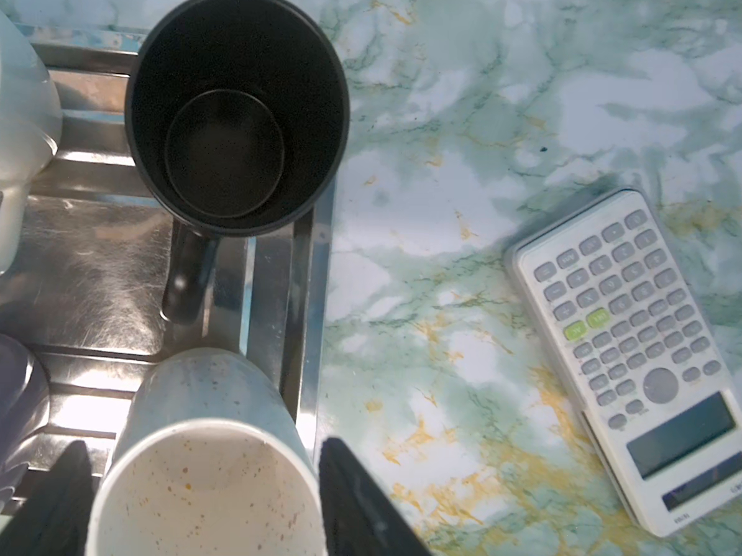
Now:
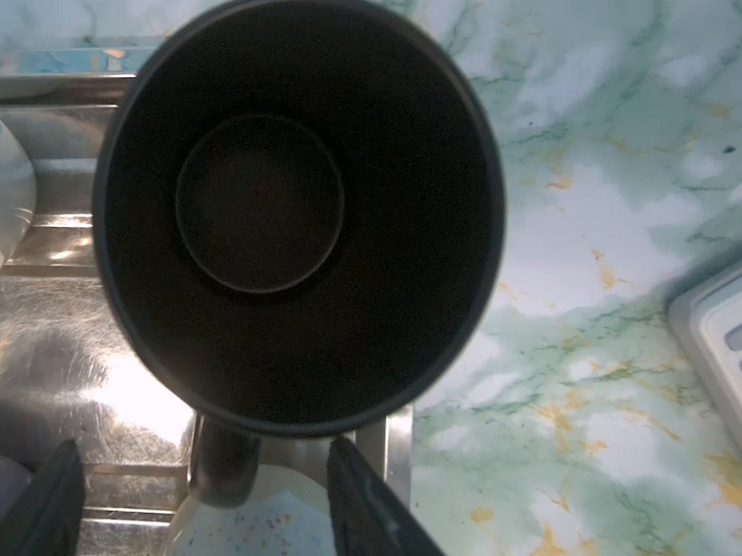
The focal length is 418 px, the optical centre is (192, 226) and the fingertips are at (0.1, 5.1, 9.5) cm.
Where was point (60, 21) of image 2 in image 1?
[92, 12]
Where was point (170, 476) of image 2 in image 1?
[142, 362]
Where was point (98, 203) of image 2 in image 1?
[127, 117]
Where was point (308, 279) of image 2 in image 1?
[256, 210]
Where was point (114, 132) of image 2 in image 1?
[133, 74]
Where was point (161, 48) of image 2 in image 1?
[170, 14]
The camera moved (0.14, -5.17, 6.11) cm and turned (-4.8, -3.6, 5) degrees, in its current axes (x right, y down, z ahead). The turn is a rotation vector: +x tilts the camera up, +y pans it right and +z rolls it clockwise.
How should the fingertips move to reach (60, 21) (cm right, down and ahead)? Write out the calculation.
Same point in image 1: (92, 12)
Lens distortion: small, but non-square pixels can throw off triangulation
Depth ≈ 18.0 cm
Right of the camera ≈ -5.7 cm
Down from the camera ≈ -8.3 cm
Offset = (right, down, depth) − fingertips = (-5.7, -8.3, 18.0) − (0.1, 5.1, 9.5) = (-5.8, -13.4, 8.5) cm
Between the fingers? no
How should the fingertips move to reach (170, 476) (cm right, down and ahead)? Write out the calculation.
Same point in image 1: (142, 362)
Lens distortion: small
Without the rotation = (142, 362) rotated by (4.8, 3.6, -5) degrees = (179, 326)
Parallax in y = 326 − 476 = -150 px
Pixels from centre = 326 − 226 = 100 px
Depth = (focal length × move down − pixels from centre × move ahead) ÷ parallax = (418 × (-5.17) − 100 × 6.11) ÷ (-150) = (-2161.06 − 611) ÷ (-150) = -2772.06 ÷ (-150) = 18.5 cm
Right of the camera ≈ -1.0 cm
Down from the camera ≈ 10.4 cm
Offset = (right, down, depth) − fingertips = (-1.0, 10.4, 18.5) − (0.1, 5.1, 9.5) = (-1.1, 5.3, 9.0) cm
Between the fingers? no
